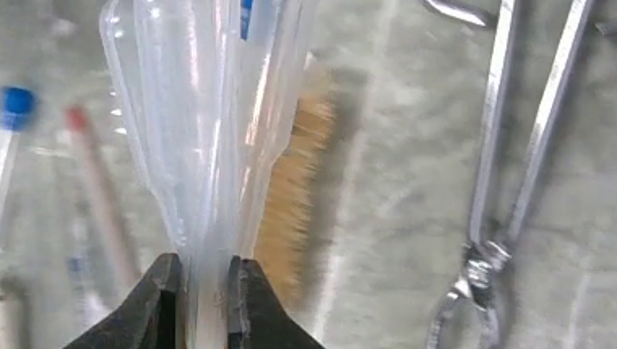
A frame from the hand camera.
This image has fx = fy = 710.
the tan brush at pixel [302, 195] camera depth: 243 mm.
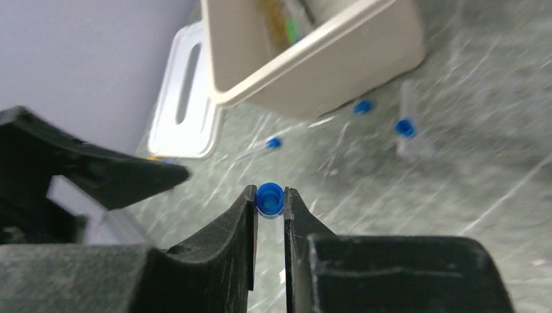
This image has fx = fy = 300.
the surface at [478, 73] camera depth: 285 mm.
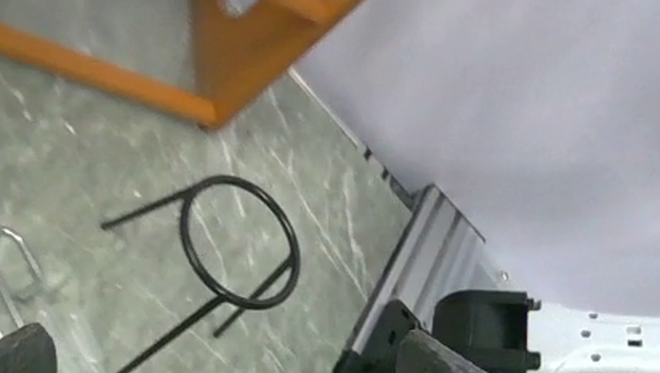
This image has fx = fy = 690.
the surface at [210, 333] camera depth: 491 mm.
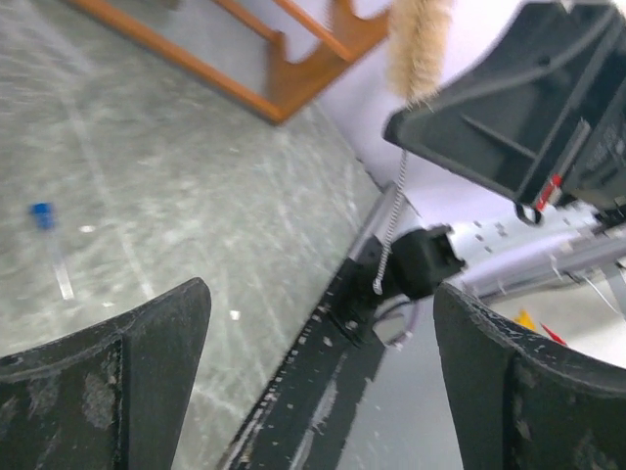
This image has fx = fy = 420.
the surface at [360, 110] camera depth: 780 mm.
